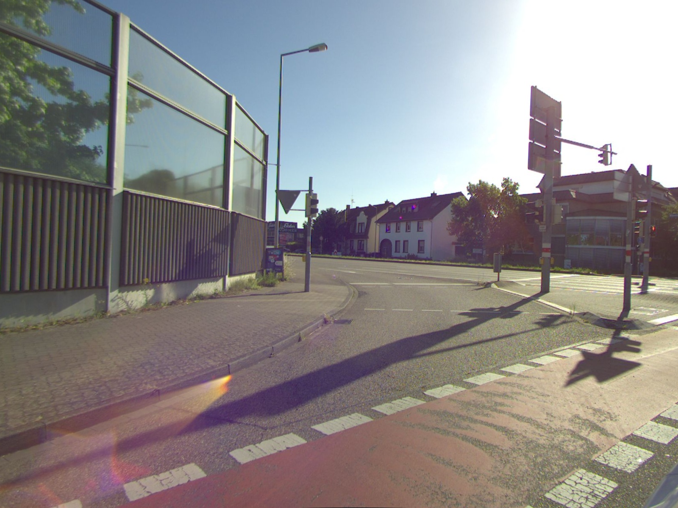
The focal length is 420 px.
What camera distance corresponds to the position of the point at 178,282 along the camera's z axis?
9794 mm

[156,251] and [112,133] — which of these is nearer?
[112,133]

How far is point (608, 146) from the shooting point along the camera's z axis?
1718 cm

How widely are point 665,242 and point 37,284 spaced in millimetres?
57089

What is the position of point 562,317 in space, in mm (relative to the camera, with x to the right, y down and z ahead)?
(4856, 1324, 8969)

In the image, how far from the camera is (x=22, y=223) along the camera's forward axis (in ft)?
21.5

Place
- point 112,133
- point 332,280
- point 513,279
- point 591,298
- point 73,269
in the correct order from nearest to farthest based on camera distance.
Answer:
point 73,269
point 112,133
point 591,298
point 332,280
point 513,279

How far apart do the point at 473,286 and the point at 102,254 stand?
1195cm

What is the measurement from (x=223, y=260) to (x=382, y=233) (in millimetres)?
61600

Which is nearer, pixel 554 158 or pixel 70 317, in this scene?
pixel 70 317

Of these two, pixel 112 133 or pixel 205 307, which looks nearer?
pixel 112 133

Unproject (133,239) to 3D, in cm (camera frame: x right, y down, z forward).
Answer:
(-393, -26, 821)

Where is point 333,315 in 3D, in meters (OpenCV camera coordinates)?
(-0.11, 1.29, 9.15)

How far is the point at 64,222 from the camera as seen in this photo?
23.2 ft

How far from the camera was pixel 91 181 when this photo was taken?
24.7 feet

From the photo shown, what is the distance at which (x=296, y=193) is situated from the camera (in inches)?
527

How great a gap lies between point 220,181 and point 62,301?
521cm

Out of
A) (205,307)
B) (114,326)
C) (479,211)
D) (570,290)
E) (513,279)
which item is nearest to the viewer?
(114,326)

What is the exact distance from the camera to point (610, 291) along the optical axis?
45.0 feet

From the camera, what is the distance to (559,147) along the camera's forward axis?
15.2 meters

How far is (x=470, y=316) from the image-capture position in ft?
30.0

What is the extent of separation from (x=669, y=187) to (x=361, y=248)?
4784cm

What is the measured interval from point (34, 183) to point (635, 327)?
10837mm
